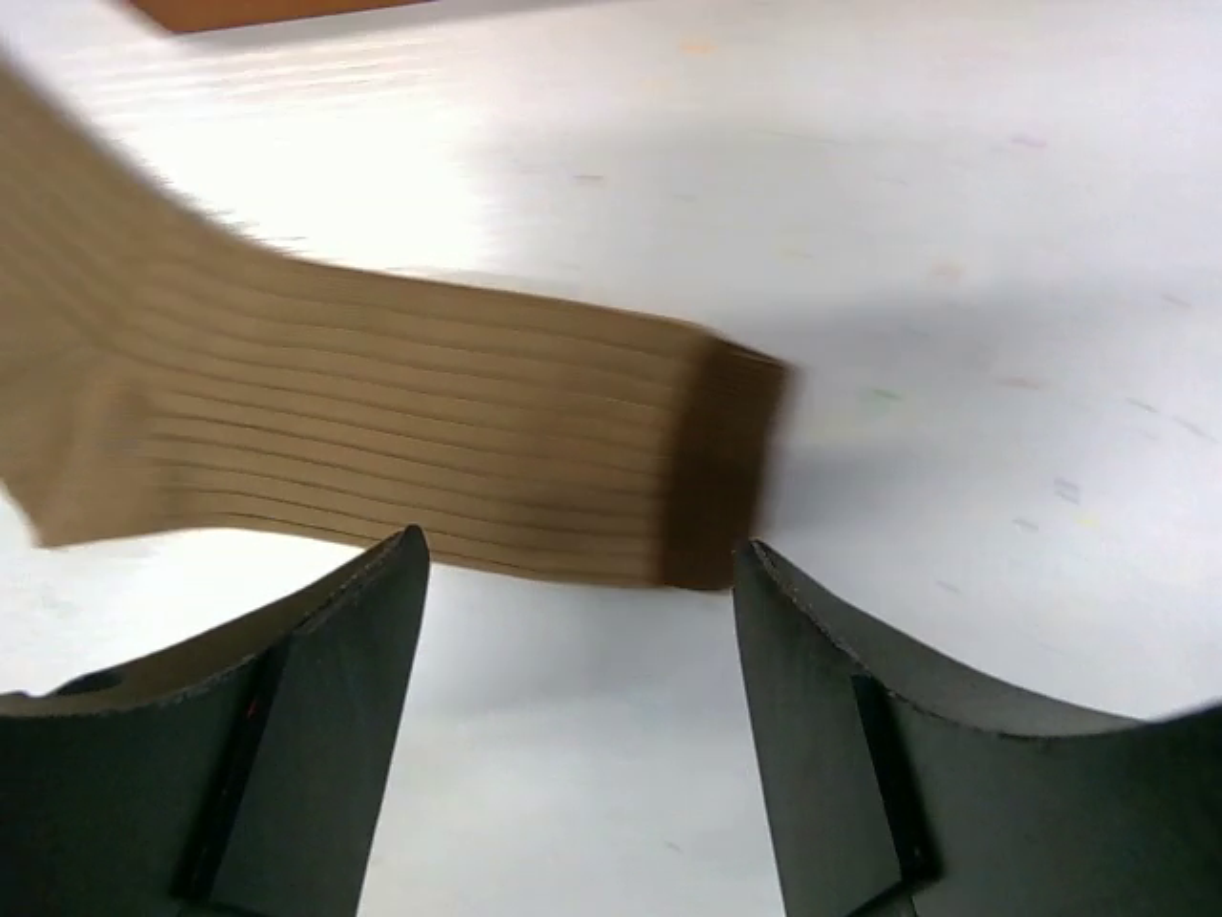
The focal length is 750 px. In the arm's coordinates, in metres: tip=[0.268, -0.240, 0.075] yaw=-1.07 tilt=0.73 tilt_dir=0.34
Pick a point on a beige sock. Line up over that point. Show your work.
Beige sock: at (197, 377)
Going straight down, the gripper lands at: (558, 491)
Error right in the image: about -0.093 m
Error up in the image: about 0.032 m
Image right, in the arm's axes = (cos(yaw), sin(yaw)) = (cos(-1.07), sin(-1.07)) = (0.480, -0.877)
Image up, in the arm's axes = (-sin(yaw), cos(yaw)) = (0.877, 0.480)
Move = error right * image right + error up * image up = -0.093 * (0.480, -0.877) + 0.032 * (0.877, 0.480) = (-0.017, 0.097) m
New position = tip + move = (0.268, -0.240) + (-0.017, 0.097) = (0.251, -0.143) m
Length of the move = sqrt((-0.017)^2 + 0.097^2) = 0.098 m
Lined up before the move (within 0.02 m)? 0.098 >= 0.02, so no
